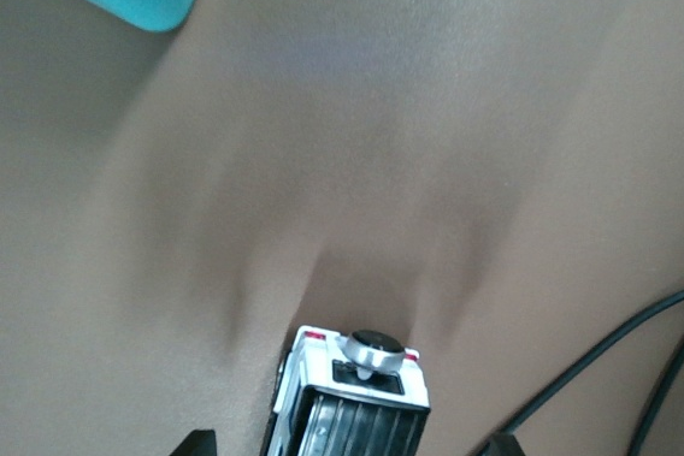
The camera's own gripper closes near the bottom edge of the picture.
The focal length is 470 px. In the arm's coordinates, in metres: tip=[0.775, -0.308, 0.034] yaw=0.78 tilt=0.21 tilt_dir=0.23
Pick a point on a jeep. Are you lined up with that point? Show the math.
Jeep: pixel (351, 442)
Spot straight below the gripper: (357, 444)
Error right in the picture ≈ -0.003 m
Error up in the picture ≈ 0.004 m
Picture right, in the arm's axes = (cos(yaw), sin(yaw)) = (cos(0.78), sin(0.78)) = (0.711, 0.703)
Picture up, in the arm's axes = (-sin(yaw), cos(yaw)) = (-0.703, 0.711)
Move = error right · picture right + error up · picture up = -0.003 · (0.711, 0.703) + 0.004 · (-0.703, 0.711) = (-0.005, 0.001) m
Target = tip + move = (0.775, -0.308) + (-0.005, 0.001) = (0.770, -0.307) m
Length of the move = √((-0.005)² + 0.001²) = 0.005 m
Lined up (within 0.02 m)? 0.005 < 0.02, so yes
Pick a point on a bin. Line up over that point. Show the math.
Bin: pixel (134, 3)
Spot straight below the gripper: (357, 444)
Error right in the picture ≈ -0.059 m
Error up in the picture ≈ 0.142 m
Picture right, in the arm's axes = (cos(yaw), sin(yaw)) = (cos(0.78), sin(0.78)) = (0.711, 0.703)
Picture up, in the arm's axes = (-sin(yaw), cos(yaw)) = (-0.703, 0.711)
Move = error right · picture right + error up · picture up = -0.059 · (0.711, 0.703) + 0.142 · (-0.703, 0.711) = (-0.142, 0.059) m
Target = tip + move = (0.775, -0.308) + (-0.142, 0.059) = (0.633, -0.249) m
Length of the move = √((-0.142)² + 0.059²) = 0.154 m
Lined up already (within 0.02 m)? 0.154 ≥ 0.02, so no
